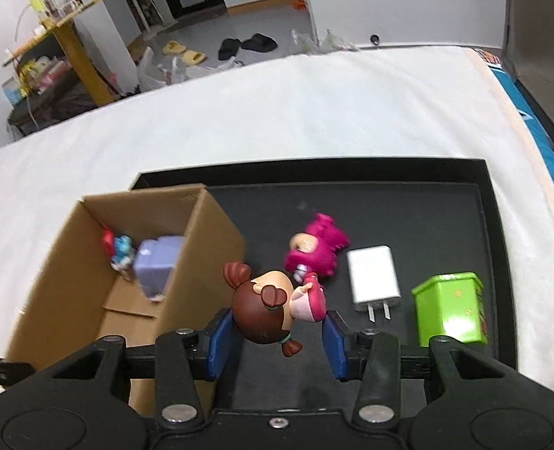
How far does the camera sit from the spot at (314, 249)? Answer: Around 10.5in.
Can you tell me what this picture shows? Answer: A gripper with blue fingertips holds a small brown-and-pink toy figure above a black tray holding a pink toy, a white charger plug and a green box, with an open cardboard box to the left.
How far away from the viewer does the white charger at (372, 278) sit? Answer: Around 10.0in.
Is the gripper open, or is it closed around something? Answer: The gripper is closed around a small toy figure.
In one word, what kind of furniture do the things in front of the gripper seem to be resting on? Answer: Table
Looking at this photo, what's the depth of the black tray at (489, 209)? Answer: Around 10.3in.
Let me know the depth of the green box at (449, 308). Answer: Around 7.7in.
